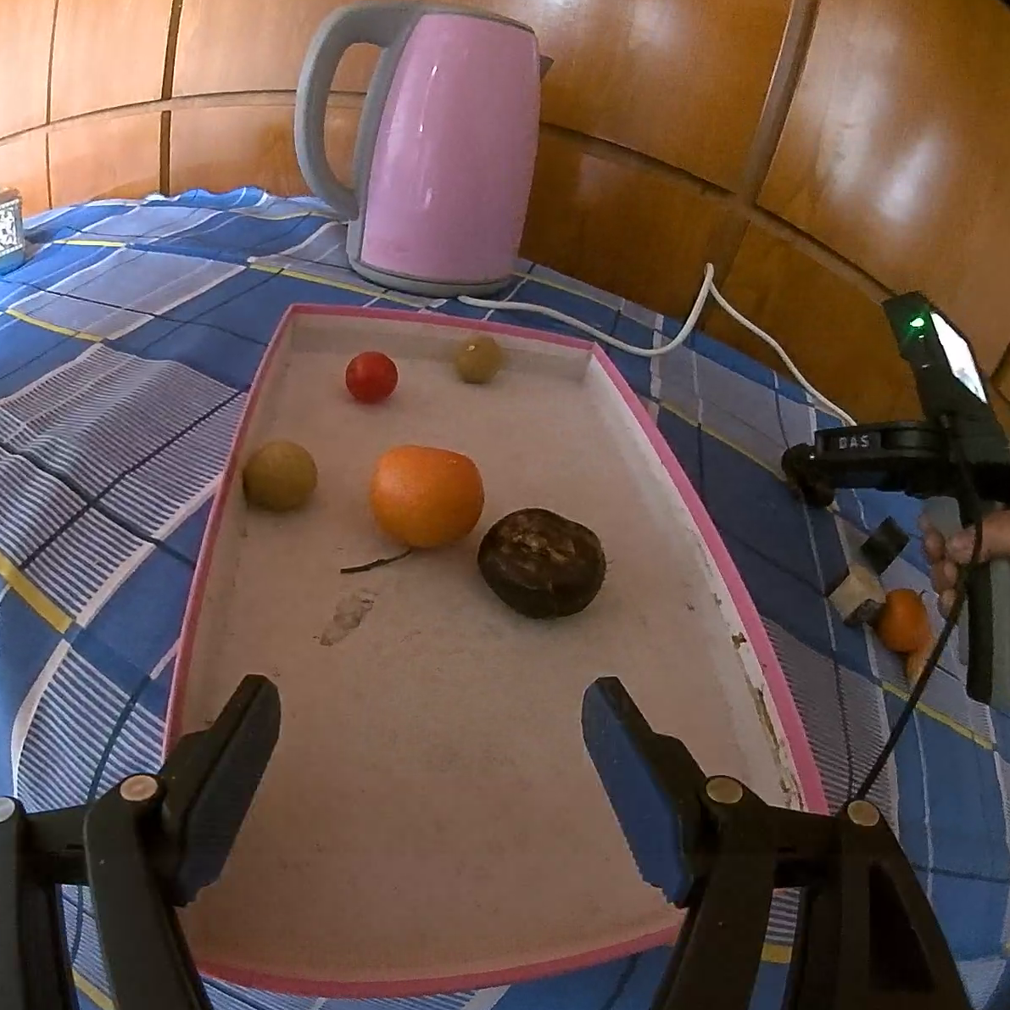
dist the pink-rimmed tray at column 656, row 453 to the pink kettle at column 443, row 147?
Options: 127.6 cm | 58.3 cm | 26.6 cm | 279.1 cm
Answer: 26.6 cm
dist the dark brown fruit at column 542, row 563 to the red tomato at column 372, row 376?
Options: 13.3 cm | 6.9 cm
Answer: 13.3 cm
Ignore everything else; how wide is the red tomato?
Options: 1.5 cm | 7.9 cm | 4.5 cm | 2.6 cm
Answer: 2.6 cm
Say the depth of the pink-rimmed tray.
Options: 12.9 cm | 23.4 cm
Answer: 23.4 cm
